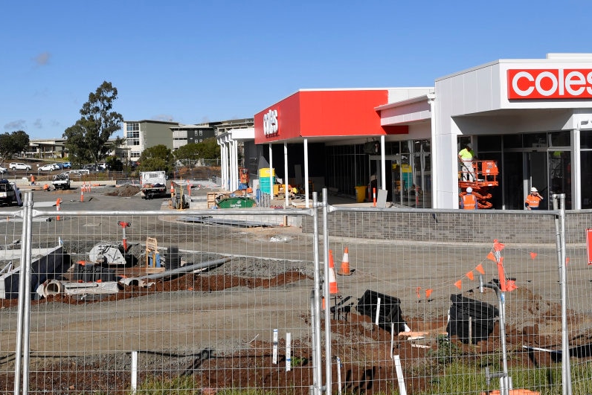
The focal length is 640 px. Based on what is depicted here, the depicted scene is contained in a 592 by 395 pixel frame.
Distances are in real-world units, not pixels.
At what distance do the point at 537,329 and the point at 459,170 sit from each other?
46.5 feet

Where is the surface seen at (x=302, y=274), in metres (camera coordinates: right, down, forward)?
(0.11, 1.47, 12.47)

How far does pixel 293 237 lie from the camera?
9.90 m

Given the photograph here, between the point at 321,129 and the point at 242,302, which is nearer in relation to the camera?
the point at 242,302

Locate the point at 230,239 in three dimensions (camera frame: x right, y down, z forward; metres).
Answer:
(-0.86, 0.55, 8.30)

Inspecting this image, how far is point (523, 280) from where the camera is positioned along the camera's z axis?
33.7 feet

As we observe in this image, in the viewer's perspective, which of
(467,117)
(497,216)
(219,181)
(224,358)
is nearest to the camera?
(224,358)

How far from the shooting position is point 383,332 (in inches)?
345

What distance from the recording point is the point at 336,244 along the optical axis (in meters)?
14.3

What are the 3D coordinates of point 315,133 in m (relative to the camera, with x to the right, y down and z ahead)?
(0.81, -2.71, 26.95)

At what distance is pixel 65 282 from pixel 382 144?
55.7 feet

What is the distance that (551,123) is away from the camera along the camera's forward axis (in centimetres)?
2019

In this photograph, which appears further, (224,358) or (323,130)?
(323,130)

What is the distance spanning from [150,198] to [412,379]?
41.2 meters

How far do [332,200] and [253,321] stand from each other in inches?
1038

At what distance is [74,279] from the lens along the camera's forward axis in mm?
13284

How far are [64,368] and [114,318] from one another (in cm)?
274

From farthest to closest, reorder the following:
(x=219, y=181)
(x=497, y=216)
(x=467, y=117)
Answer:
(x=219, y=181) → (x=467, y=117) → (x=497, y=216)

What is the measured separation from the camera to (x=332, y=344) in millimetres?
8190

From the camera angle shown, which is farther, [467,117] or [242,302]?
[467,117]

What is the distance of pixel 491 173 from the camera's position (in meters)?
21.3

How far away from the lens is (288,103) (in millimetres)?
29485

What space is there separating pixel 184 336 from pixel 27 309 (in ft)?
12.5
